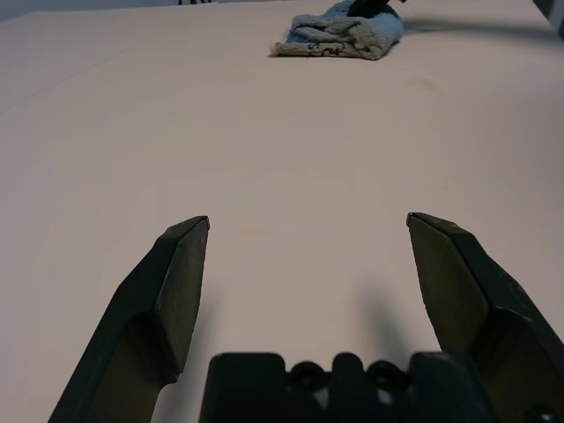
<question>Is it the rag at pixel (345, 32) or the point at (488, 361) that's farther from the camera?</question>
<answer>It's the rag at pixel (345, 32).</answer>
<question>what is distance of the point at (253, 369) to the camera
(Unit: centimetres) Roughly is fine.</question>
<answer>6cm.</answer>
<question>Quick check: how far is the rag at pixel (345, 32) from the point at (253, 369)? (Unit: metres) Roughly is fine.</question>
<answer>Approximately 0.45m.</answer>
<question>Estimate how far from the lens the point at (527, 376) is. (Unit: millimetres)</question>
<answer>Roughly 72mm from the viewpoint.</answer>
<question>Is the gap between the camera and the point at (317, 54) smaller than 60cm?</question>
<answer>yes</answer>
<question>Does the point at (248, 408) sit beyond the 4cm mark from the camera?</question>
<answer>yes</answer>
